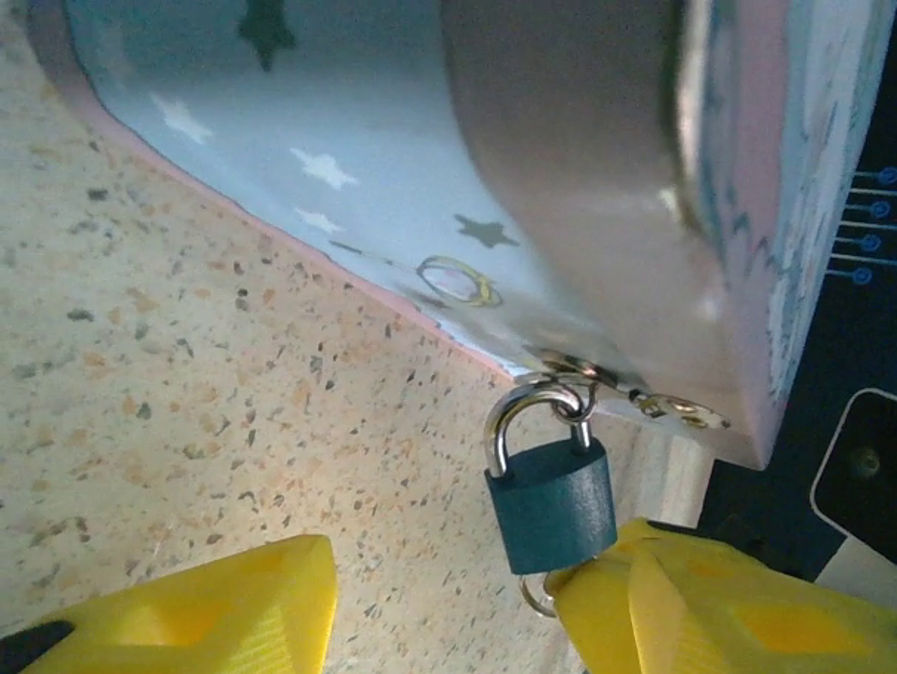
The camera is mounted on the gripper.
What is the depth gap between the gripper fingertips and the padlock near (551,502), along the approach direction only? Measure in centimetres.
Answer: 2.0 cm
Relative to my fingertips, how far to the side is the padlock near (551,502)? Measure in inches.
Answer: right: 0.5 in
